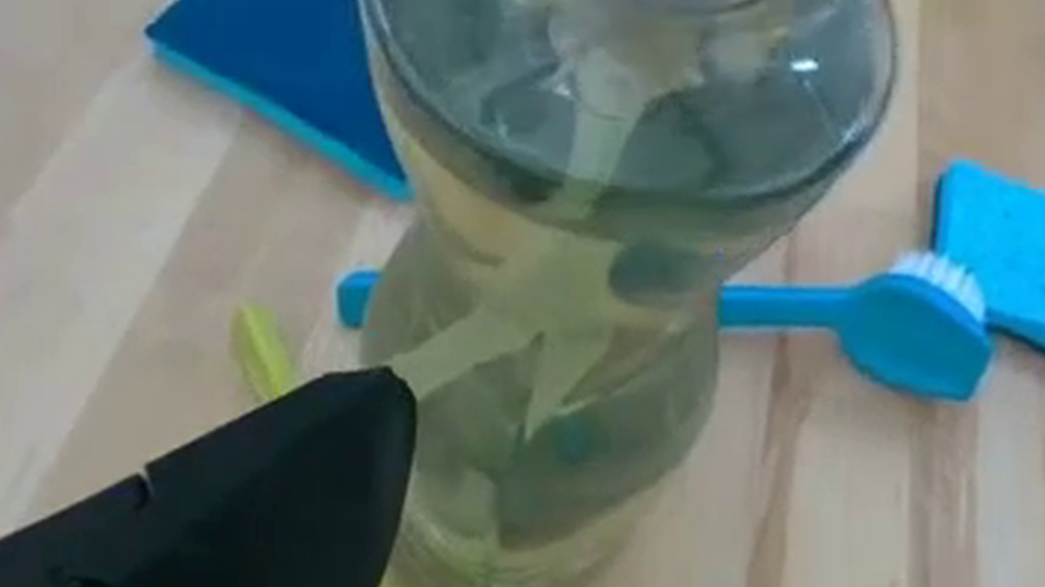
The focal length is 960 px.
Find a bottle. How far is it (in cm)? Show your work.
Location: (627, 172)
Edges: (391, 132), (854, 159)
Size in the image = √((854 - 391)² + (159 - 132)²) = 464 px
Real size ≈ 5.2 cm
Distance from the camera = focal length × real size / size in the image = 960 × 5.2 / 464 = 10.8 cm
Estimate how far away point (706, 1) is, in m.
0.096
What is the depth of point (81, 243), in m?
0.278
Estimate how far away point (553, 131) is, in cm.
9.9
